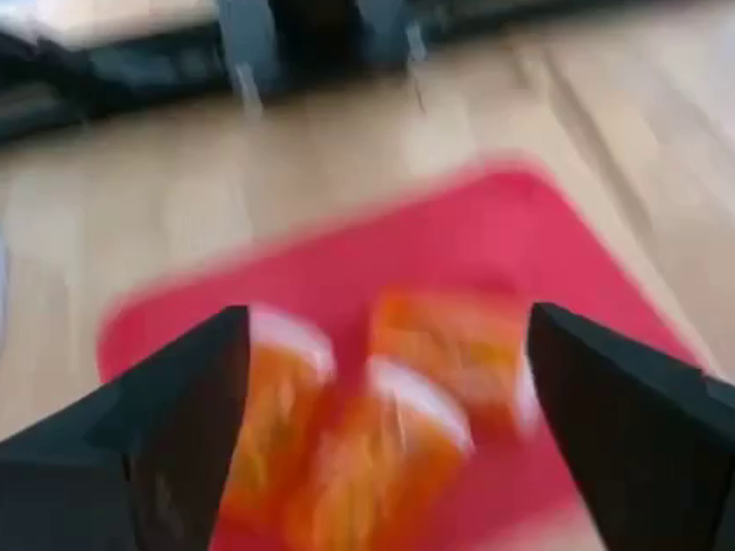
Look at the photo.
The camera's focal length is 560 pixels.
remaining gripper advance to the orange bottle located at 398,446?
62 mm
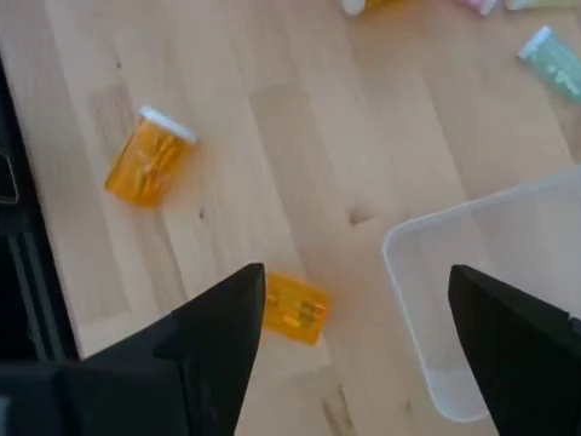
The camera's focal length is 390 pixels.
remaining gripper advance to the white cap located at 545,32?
232 mm
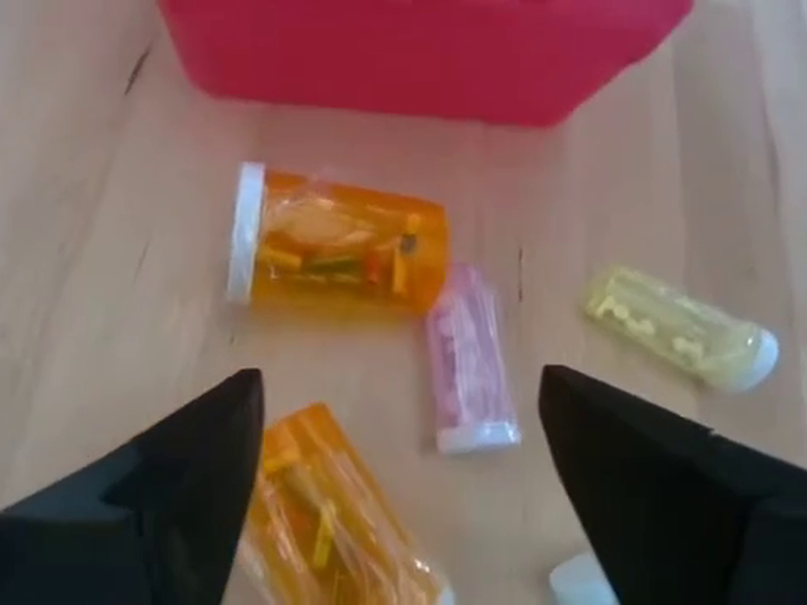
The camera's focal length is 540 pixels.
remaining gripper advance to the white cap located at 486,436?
44 mm
